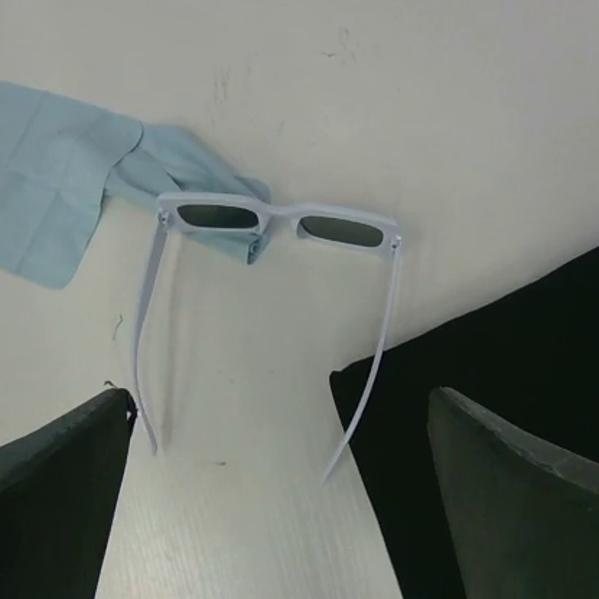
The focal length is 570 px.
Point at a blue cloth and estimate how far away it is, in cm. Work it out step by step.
Location: (13, 182)
Edges: (80, 263), (119, 114)
Apparent span = √((119 - 80)² + (263 - 114)²) = 154 px
Physical span ≈ 11.1 cm
Depth = focal length × physical span / apparent span = 570 × 11.1 / 154 = 41.1 cm
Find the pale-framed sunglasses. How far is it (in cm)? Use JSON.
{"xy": [341, 231], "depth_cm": 33.5}
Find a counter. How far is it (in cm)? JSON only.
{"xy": [430, 104], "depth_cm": 36.7}
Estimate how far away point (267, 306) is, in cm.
35.3
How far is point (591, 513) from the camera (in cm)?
7.3
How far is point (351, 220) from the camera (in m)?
0.315
